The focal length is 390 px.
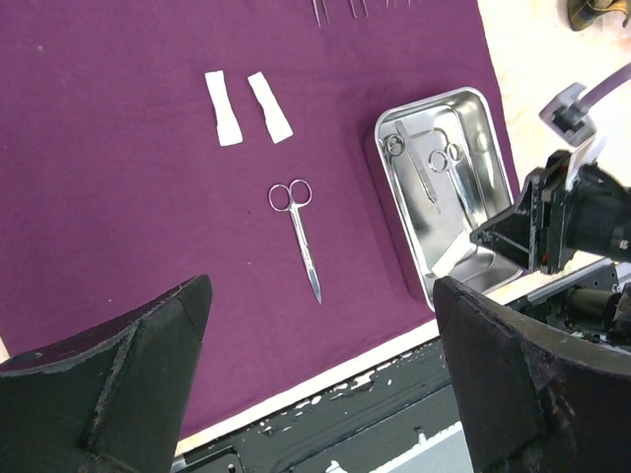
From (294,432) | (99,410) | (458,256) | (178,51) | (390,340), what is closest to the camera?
(99,410)

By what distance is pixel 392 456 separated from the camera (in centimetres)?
46.7

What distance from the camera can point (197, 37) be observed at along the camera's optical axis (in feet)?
1.247

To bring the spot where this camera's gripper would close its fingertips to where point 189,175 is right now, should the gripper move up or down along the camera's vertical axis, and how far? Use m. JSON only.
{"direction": "up", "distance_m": 0.080}

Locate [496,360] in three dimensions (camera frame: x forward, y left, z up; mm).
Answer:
(95, -44, -31)

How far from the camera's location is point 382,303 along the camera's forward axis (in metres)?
0.461

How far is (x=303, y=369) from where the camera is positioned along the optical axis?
0.428m

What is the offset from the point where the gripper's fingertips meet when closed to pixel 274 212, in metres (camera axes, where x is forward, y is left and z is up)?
(0.264, 0.050, 0.046)

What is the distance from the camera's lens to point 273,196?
412mm

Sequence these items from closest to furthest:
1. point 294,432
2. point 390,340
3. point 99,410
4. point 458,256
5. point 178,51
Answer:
point 99,410 → point 178,51 → point 294,432 → point 390,340 → point 458,256

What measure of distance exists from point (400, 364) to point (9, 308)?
40.7cm

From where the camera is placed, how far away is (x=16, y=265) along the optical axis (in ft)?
1.094

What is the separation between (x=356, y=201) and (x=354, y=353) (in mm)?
177

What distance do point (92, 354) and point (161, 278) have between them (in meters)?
0.319

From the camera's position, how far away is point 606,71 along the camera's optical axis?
593 millimetres

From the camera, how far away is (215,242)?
15.45 inches

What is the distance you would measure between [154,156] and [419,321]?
355mm

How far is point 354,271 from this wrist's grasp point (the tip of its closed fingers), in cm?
30.1

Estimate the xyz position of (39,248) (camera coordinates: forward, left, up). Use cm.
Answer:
(33.9, 25.0, -1.0)

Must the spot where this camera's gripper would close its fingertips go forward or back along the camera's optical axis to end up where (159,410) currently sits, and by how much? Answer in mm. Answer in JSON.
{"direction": "back", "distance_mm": 45}

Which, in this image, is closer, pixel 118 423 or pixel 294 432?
pixel 118 423

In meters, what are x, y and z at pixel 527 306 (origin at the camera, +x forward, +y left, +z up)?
(0.540, -0.293, -0.099)

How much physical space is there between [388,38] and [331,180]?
0.612 feet

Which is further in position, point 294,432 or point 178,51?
point 294,432

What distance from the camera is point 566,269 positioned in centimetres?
57.3

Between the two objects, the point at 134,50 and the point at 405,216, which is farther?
the point at 405,216

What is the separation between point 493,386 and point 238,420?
1.209 feet
